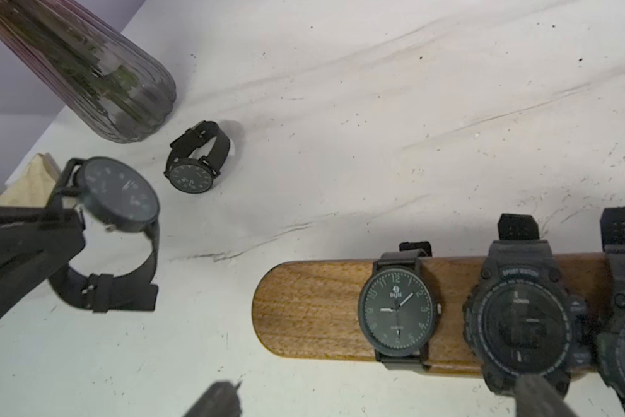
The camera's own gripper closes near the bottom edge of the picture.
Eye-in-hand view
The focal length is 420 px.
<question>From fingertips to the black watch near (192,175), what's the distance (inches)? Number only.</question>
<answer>14.0</answer>
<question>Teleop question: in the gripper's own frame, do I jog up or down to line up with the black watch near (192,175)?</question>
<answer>down</answer>
